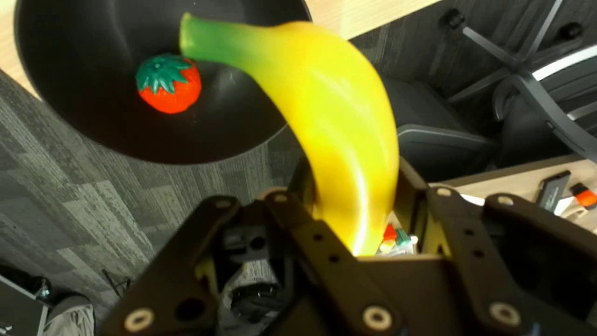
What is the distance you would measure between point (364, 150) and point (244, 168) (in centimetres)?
133.5

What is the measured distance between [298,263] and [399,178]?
2.92 inches

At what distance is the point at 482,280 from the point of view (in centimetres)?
7.8

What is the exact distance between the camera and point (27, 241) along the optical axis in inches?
60.24

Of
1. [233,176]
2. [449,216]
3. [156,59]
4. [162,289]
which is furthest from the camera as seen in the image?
[233,176]

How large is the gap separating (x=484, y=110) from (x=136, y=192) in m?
1.488

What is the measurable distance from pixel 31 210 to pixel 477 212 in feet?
5.712

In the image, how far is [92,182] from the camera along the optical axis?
1.347 meters

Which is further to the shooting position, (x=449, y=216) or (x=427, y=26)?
(x=427, y=26)

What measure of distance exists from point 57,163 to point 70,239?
1.572ft

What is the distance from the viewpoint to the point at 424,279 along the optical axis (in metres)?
0.087

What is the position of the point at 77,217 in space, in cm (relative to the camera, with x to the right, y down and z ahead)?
(-95.0, 20.6, 146.9)

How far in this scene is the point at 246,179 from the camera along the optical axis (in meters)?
1.486

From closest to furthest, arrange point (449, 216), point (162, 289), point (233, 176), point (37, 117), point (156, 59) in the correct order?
point (162, 289) → point (449, 216) → point (156, 59) → point (37, 117) → point (233, 176)

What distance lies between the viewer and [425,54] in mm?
1252

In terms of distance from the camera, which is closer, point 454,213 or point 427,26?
point 454,213

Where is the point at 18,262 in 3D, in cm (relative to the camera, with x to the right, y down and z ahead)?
(-133.3, 44.4, 163.0)

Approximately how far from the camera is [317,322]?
7.5cm

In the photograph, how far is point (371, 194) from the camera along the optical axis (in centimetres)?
13.7

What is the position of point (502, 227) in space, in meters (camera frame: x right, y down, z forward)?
(0.069, 0.020, 0.116)

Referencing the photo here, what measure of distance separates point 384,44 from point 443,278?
122.6 cm

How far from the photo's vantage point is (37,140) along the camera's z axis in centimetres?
118.3

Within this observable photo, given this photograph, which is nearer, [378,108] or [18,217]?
[378,108]
